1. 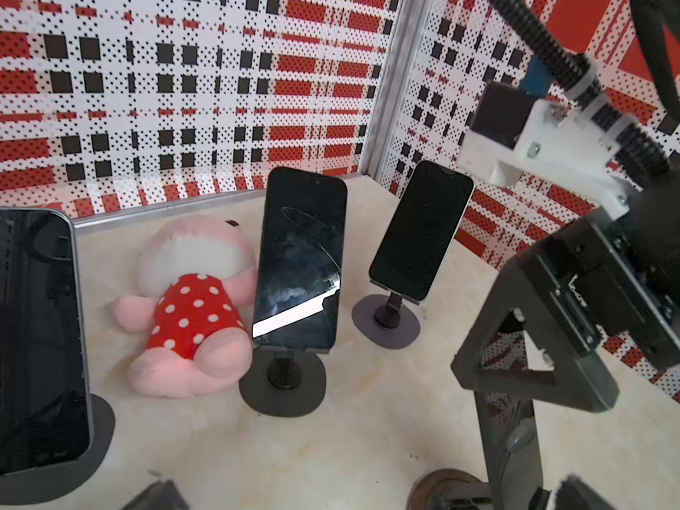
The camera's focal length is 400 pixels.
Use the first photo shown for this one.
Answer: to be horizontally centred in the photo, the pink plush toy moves right.
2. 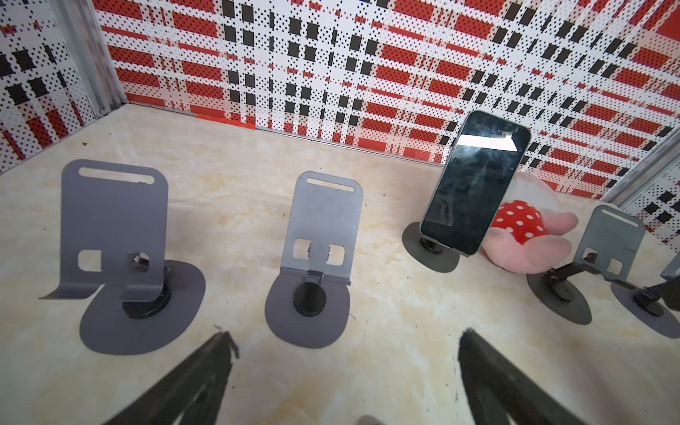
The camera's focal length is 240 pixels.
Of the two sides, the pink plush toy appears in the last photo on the right.
